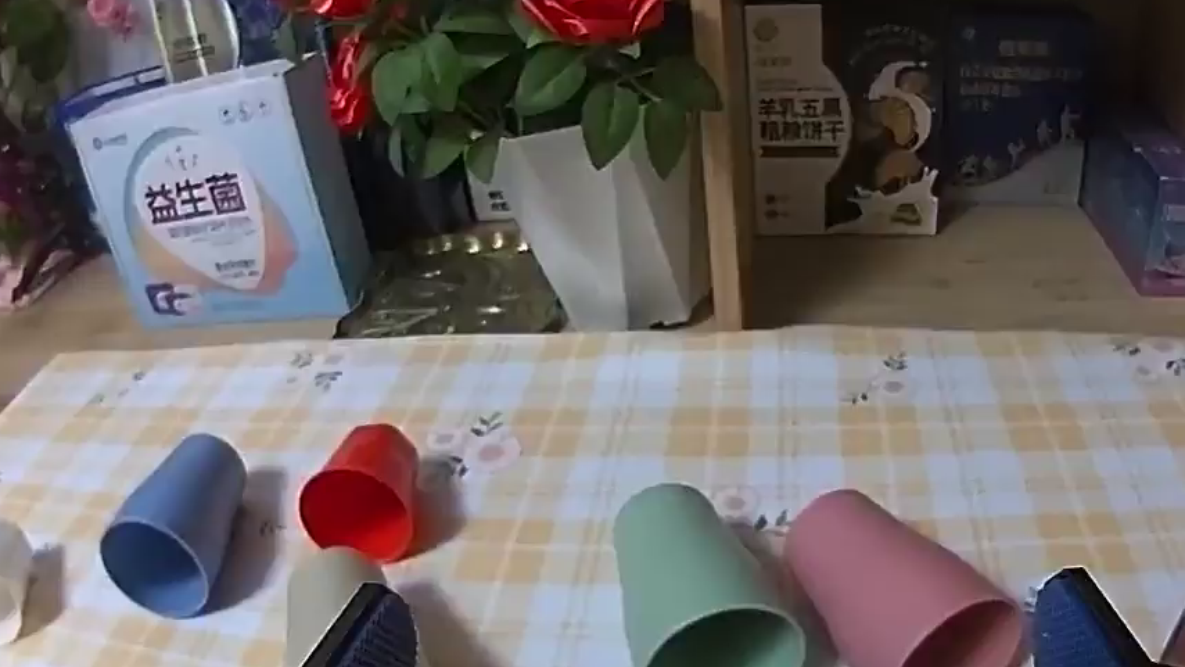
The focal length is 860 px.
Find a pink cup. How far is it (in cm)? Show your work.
Pixel: (865, 578)
Edge pixels: (841, 656), (947, 550)
Size in the image = √((947 − 841)² + (656 − 550)²) = 150 px
Real size ≈ 6.1 cm
Distance from the camera = focal length × real size / size in the image = 860 × 6.1 / 150 = 35.0 cm
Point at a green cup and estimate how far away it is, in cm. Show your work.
Pixel: (703, 591)
Edge pixels: (622, 602), (773, 583)
Size in the image = √((773 − 622)² + (602 − 583)²) = 152 px
Real size ≈ 6.4 cm
Distance from the camera = focal length × real size / size in the image = 860 × 6.4 / 152 = 36.2 cm
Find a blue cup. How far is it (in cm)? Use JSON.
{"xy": [157, 523], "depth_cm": 38.1}
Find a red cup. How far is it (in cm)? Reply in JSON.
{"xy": [356, 504], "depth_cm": 46.0}
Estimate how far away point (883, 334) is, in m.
0.601
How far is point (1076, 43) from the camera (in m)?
0.729
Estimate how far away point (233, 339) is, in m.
0.722
